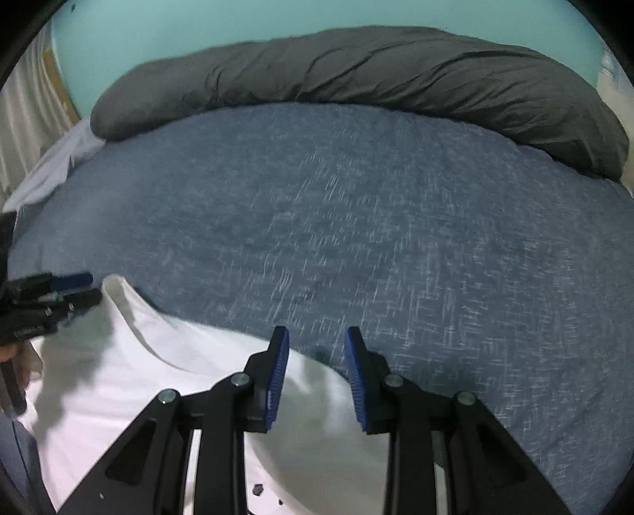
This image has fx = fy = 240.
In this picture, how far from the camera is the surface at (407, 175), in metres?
0.271
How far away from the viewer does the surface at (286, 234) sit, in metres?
0.230
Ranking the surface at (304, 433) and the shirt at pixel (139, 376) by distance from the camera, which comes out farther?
shirt at pixel (139, 376)
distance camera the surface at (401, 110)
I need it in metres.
0.388
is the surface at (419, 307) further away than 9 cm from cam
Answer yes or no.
Yes.
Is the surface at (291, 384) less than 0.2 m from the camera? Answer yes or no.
Yes.
